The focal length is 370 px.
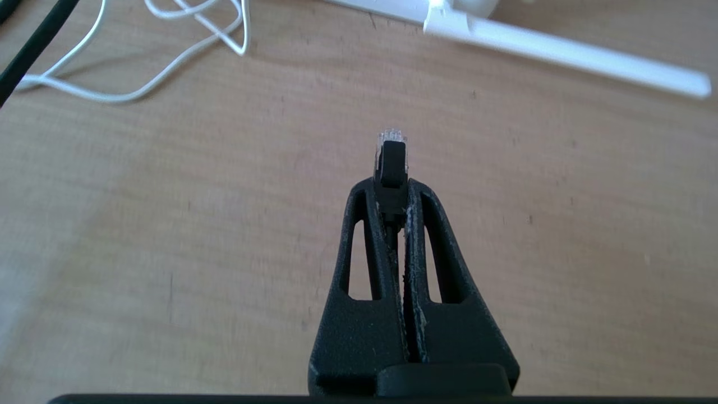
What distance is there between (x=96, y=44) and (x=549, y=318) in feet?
0.888

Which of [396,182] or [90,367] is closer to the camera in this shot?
[396,182]

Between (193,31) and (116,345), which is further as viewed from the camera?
(193,31)

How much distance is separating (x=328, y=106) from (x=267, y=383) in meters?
0.135

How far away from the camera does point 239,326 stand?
0.151 meters

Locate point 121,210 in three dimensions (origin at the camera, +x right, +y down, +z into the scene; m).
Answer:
(-0.109, 0.002, 0.166)

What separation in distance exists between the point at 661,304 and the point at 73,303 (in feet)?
0.850

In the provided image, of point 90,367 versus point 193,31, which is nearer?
point 90,367

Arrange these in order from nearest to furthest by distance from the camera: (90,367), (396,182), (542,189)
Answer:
(396,182) → (90,367) → (542,189)

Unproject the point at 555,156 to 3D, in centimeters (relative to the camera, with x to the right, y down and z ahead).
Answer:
(10.4, -2.6, 19.2)

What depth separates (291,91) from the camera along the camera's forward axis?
0.641 ft

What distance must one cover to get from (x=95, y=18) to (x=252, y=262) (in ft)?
0.565

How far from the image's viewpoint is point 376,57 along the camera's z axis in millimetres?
208

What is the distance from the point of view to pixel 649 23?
0.769 feet

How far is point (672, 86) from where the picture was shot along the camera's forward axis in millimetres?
211

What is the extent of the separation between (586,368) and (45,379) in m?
0.219

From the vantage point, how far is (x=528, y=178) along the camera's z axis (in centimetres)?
18.6

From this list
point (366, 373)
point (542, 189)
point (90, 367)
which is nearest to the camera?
point (366, 373)

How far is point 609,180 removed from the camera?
0.189 m

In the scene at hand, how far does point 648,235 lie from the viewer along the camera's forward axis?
0.586 feet

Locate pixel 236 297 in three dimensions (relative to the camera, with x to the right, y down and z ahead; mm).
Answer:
(-53, 39, 156)

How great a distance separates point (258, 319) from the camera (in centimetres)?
15.3

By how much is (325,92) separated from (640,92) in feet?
0.604
